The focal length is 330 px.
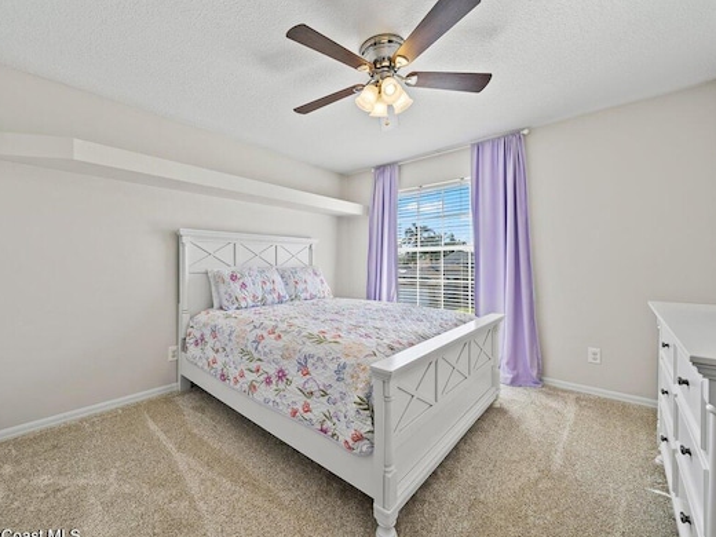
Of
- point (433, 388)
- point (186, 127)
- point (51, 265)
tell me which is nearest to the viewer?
point (433, 388)

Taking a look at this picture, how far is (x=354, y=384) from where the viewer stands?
151cm

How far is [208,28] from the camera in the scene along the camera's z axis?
1.71 meters

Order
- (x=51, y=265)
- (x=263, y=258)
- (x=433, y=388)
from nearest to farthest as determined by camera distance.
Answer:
(x=433, y=388)
(x=51, y=265)
(x=263, y=258)

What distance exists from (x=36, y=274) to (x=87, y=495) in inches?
58.4

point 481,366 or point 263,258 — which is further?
point 263,258

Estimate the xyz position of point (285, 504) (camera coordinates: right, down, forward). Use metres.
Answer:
(-0.35, 1.12, 1.53)

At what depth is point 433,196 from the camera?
3.87 m

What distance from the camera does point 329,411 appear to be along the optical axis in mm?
1574

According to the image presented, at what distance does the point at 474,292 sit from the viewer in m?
3.52

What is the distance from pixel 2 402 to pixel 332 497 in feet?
7.25

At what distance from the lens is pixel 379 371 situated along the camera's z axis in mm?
1366

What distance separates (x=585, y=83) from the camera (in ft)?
7.91

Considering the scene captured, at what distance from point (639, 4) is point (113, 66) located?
9.78ft

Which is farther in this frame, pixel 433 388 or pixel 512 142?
pixel 512 142

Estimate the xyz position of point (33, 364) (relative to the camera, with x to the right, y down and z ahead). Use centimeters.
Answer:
(-222, 65, 206)

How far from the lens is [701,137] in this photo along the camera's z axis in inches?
99.7

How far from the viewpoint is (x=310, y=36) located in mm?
1429

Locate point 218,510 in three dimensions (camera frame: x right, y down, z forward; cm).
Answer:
(-66, 112, 147)

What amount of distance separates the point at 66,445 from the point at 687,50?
4465 millimetres

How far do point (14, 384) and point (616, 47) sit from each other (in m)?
4.29

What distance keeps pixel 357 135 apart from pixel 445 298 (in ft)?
6.63

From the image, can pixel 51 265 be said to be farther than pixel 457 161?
No
